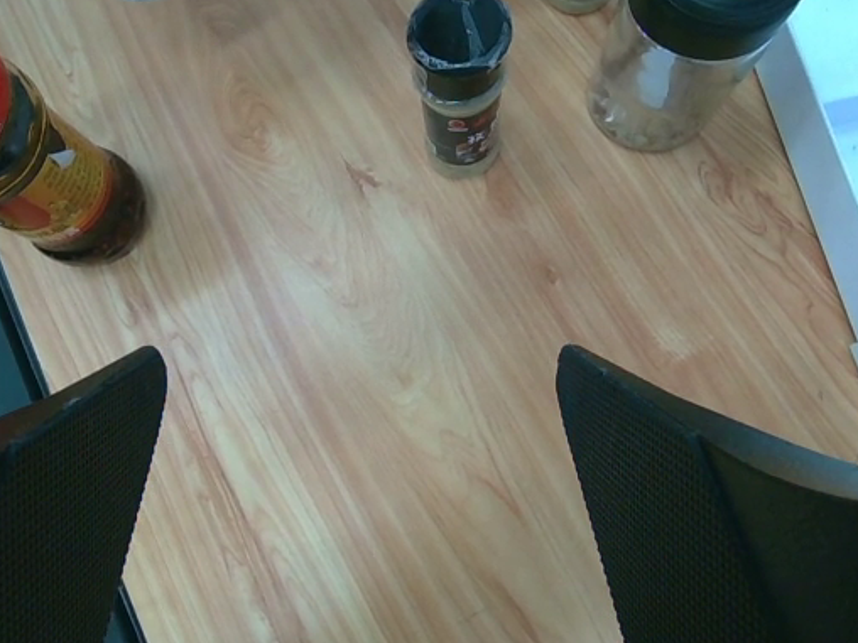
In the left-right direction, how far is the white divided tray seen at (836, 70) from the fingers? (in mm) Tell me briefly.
That's 243 mm to the right.
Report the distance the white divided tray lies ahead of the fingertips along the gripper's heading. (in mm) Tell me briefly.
Around 218 mm forward.
